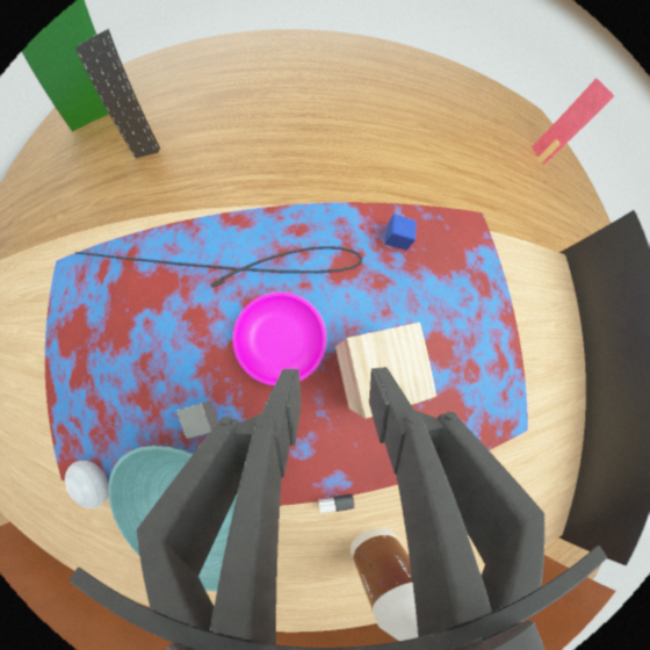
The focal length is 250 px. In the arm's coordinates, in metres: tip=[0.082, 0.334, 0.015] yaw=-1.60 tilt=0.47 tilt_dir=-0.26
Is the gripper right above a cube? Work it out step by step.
Cube: pixel (390, 353)
Spot straight below the gripper: (319, 381)
Gap right in the image ≈ 0.048 m
Gap up in the image ≈ 0.021 m
Image right, in the arm's axes = (cos(yaw), sin(yaw)) = (cos(-1.60), sin(-1.60)) = (-0.029, -1.000)
Image up, in the arm's axes = (-sin(yaw), cos(yaw)) = (1.000, -0.029)
Move = gap right × image right + gap up × image up = 0.048 × (-0.029, -1.000) + 0.021 × (1.000, -0.029) = (0.020, -0.049) m
New position = tip + move = (0.082, 0.334) + (0.020, -0.049) = (0.102, 0.285) m
Length of the move = √(0.020² + (-0.049)²) = 0.053 m
Lined up (within 0.02 m)? 0.053 ≥ 0.02, so no
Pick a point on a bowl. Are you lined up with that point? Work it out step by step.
Bowl: pixel (279, 337)
Spot straight below the gripper: (319, 381)
Gap right in the image ≈ -0.038 m
Gap up in the image ≈ 0.042 m
Image right, in the arm's axes = (cos(yaw), sin(yaw)) = (cos(-1.60), sin(-1.60)) = (-0.029, -1.000)
Image up, in the arm's axes = (-sin(yaw), cos(yaw)) = (1.000, -0.029)
Move = gap right × image right + gap up × image up = -0.038 × (-0.029, -1.000) + 0.042 × (1.000, -0.029) = (0.043, 0.037) m
New position = tip + move = (0.082, 0.334) + (0.043, 0.037) = (0.125, 0.371) m
Length of the move = √(0.043² + 0.037²) = 0.057 m
Lined up (within 0.02 m)? 0.057 ≥ 0.02, so no
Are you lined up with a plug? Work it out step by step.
Plug: pixel (337, 503)
Spot straight below the gripper: (319, 381)
Gap right in the image ≈ 0.015 m
Gap up in the image ≈ -0.121 m
Image right, in the arm's axes = (cos(yaw), sin(yaw)) = (cos(-1.60), sin(-1.60)) = (-0.029, -1.000)
Image up, in the arm's axes = (-sin(yaw), cos(yaw)) = (1.000, -0.029)
Move = gap right × image right + gap up × image up = 0.015 × (-0.029, -1.000) + (-0.121) × (1.000, -0.029) = (-0.121, -0.011) m
New position = tip + move = (0.082, 0.334) + (-0.121, -0.011) = (-0.039, 0.323) m
Length of the move = √((-0.121)² + (-0.011)²) = 0.121 m
Lined up (within 0.02 m)? 0.121 ≥ 0.02, so no
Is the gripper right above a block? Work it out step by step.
Block: pixel (401, 232)
Spot straight below the gripper: (319, 381)
Gap right in the image ≈ 0.084 m
Gap up in the image ≈ 0.149 m
Image right, in the arm's axes = (cos(yaw), sin(yaw)) = (cos(-1.60), sin(-1.60)) = (-0.029, -1.000)
Image up, in the arm's axes = (-sin(yaw), cos(yaw)) = (1.000, -0.029)
Move = gap right × image right + gap up × image up = 0.084 × (-0.029, -1.000) + 0.149 × (1.000, -0.029) = (0.147, -0.088) m
New position = tip + move = (0.082, 0.334) + (0.147, -0.088) = (0.229, 0.246) m
Length of the move = √(0.147² + (-0.088)²) = 0.171 m
Lined up (within 0.02 m)? 0.171 ≥ 0.02, so no
